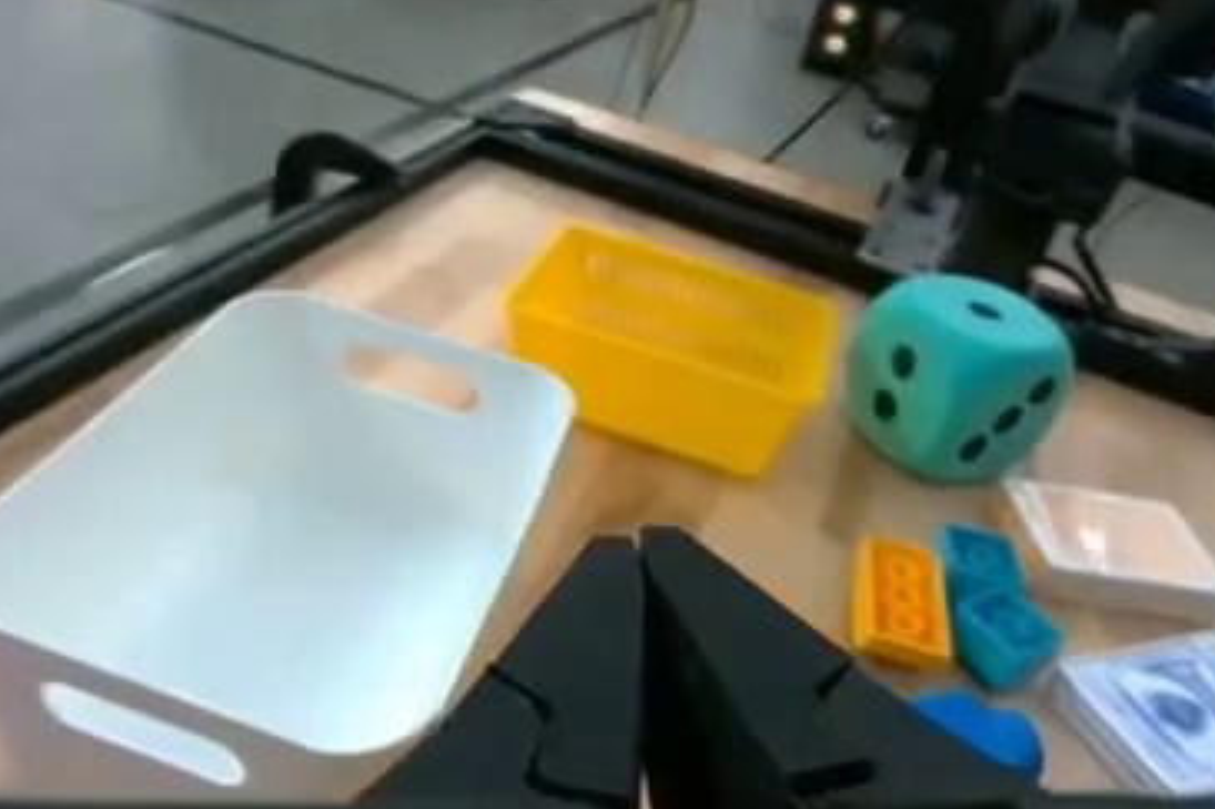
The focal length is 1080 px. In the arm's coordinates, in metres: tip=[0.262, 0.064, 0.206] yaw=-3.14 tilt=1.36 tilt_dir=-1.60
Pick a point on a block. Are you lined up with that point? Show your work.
Block: pixel (900, 594)
Going straight down, the gripper lands: below the image
Offset right in the image ≈ 0.175 m
Offset up in the image ≈ 0.243 m
Image right, in the arm's axes = (cos(yaw), sin(yaw)) = (cos(-3.14), sin(-3.14)) = (-1.000, -0.002)
Image up, in the arm's axes = (-sin(yaw), cos(yaw)) = (0.002, -1.000)
Move = offset right × image right + offset up × image up = 0.175 × (-1.000, -0.002) + 0.243 × (0.002, -1.000) = (-0.175, -0.243) m
Goal = tip + move = (0.262, 0.064) + (-0.175, -0.243) = (0.087, -0.179) m
Distance to move = √((-0.175)² + (-0.243)²) = 0.299 m
Lined up (within 0.02 m)? 0.299 ≥ 0.02, so no
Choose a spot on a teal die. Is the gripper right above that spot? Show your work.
Teal die: pixel (960, 371)
Going straight down, the gripper lands: below the image
Offset right in the image ≈ 0.223 m
Offset up in the image ≈ 0.358 m
Image right, in the arm's axes = (cos(yaw), sin(yaw)) = (cos(-3.14), sin(-3.14)) = (-1.000, -0.002)
Image up, in the arm's axes = (-sin(yaw), cos(yaw)) = (0.002, -1.000)
Move = offset right × image right + offset up × image up = 0.223 × (-1.000, -0.002) + 0.358 × (0.002, -1.000) = (-0.222, -0.358) m
Goal = tip + move = (0.262, 0.064) + (-0.222, -0.358) = (0.040, -0.294) m
Distance to move = √((-0.222)² + (-0.358)²) = 0.421 m
Lined up (within 0.02 m)? 0.421 ≥ 0.02, so no
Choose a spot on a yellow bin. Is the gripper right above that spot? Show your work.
Yellow bin: pixel (700, 394)
Going straight down, the gripper lands: below the image
Offset right in the image ≈ 0.098 m
Offset up in the image ≈ 0.337 m
Image right, in the arm's axes = (cos(yaw), sin(yaw)) = (cos(-3.14), sin(-3.14)) = (-1.000, -0.002)
Image up, in the arm's axes = (-sin(yaw), cos(yaw)) = (0.002, -1.000)
Move = offset right × image right + offset up × image up = 0.098 × (-1.000, -0.002) + 0.337 × (0.002, -1.000) = (-0.097, -0.337) m
Goal = tip + move = (0.262, 0.064) + (-0.097, -0.337) = (0.165, -0.273) m
Distance to move = √((-0.097)² + (-0.337)²) = 0.351 m
Lined up (within 0.02 m)? 0.351 ≥ 0.02, so no
